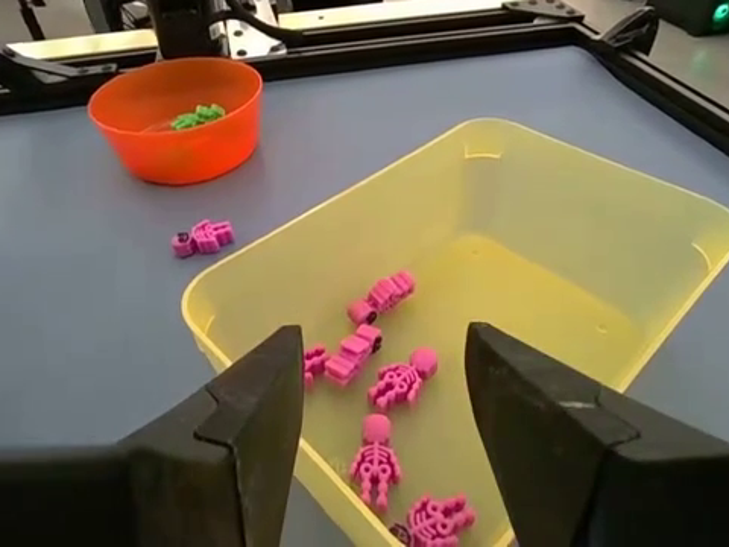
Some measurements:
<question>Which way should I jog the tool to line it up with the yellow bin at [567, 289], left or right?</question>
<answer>right</answer>
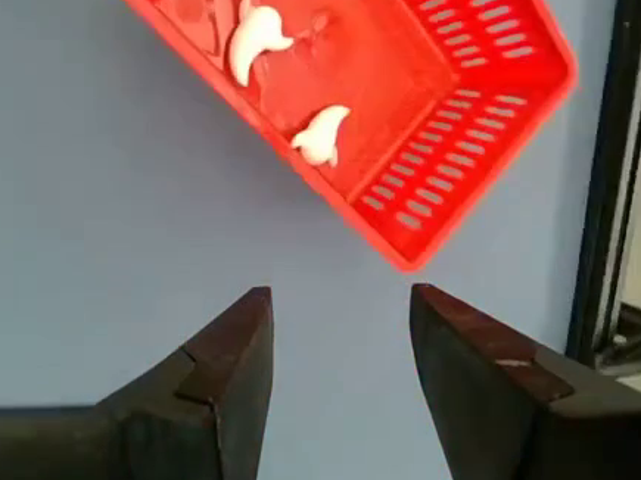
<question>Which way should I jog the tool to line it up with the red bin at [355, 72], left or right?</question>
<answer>right</answer>
